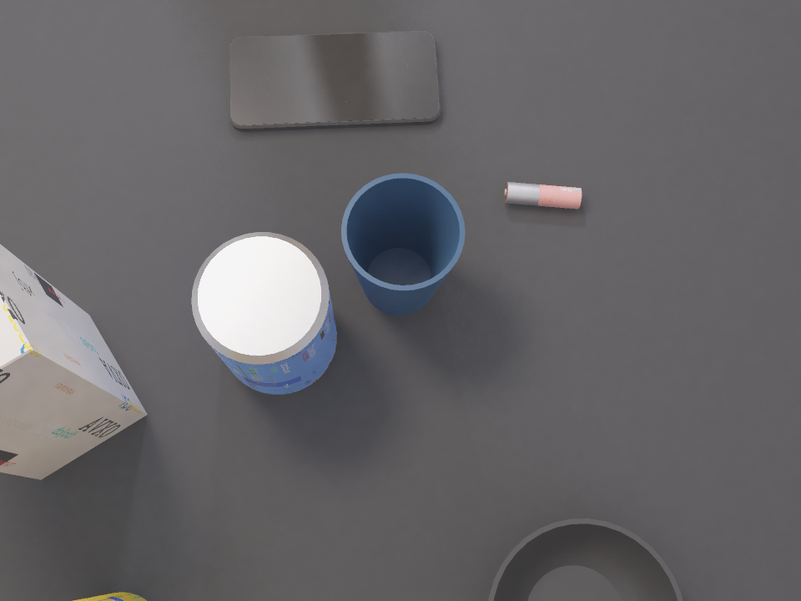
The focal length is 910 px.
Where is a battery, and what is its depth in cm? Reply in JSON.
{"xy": [542, 195], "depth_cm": 61.1}
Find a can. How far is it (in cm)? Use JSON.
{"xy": [266, 311], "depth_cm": 48.7}
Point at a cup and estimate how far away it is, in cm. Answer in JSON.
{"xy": [402, 240], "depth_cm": 59.9}
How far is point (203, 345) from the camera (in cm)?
59.3
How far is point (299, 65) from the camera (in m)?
0.64
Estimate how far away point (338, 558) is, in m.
0.56
